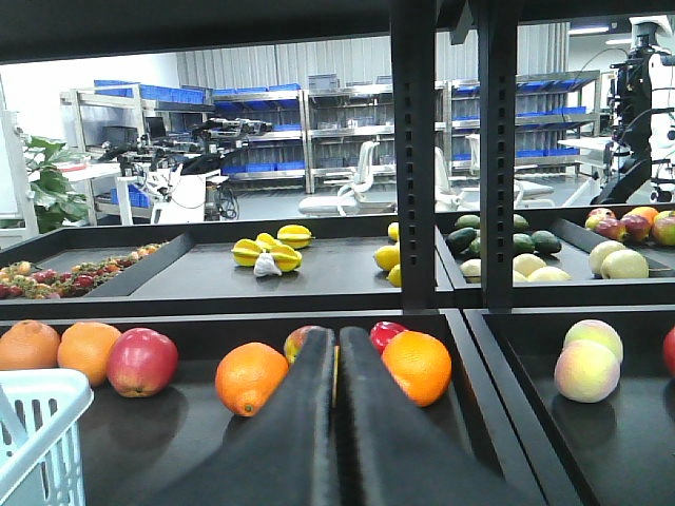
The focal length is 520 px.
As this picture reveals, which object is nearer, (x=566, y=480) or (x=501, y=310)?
(x=566, y=480)

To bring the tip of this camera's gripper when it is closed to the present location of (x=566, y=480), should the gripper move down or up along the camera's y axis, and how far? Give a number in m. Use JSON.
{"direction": "down", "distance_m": 0.172}

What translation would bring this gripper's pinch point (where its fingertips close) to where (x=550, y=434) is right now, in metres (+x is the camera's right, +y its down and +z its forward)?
(0.221, 0.178, 0.434)

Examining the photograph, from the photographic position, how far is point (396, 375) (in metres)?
0.648

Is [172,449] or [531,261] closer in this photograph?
[172,449]

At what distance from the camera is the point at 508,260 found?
798 mm

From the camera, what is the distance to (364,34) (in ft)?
3.308

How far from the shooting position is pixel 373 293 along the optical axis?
0.909 m

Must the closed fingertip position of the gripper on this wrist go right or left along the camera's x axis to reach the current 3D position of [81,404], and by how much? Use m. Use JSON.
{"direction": "left", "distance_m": 0.222}

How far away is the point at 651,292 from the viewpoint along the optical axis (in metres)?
0.872

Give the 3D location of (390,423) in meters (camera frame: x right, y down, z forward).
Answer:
(0.008, 0.028, 0.079)

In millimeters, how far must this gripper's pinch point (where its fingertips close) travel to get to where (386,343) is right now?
625

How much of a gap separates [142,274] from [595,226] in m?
1.151

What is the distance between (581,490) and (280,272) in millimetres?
879

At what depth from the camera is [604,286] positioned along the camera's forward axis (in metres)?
0.876

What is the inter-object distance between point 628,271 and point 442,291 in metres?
0.381

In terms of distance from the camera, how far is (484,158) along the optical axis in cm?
77.3

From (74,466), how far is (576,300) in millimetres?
765

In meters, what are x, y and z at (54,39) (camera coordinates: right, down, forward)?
(-0.574, -0.398, 1.060)

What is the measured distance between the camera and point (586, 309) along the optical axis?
30.90 inches

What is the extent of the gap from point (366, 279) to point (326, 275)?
10.6 centimetres

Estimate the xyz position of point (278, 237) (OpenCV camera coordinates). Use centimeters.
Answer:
(-17.3, 0.3, 150.2)

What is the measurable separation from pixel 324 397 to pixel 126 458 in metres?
0.620

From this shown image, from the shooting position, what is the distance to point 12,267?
1.358 m

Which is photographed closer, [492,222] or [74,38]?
[492,222]

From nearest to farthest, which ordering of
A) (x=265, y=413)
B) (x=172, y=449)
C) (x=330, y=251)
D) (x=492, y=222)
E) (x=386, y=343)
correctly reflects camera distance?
(x=265, y=413)
(x=172, y=449)
(x=386, y=343)
(x=492, y=222)
(x=330, y=251)

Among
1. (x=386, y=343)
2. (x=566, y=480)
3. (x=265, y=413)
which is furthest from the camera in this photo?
(x=386, y=343)
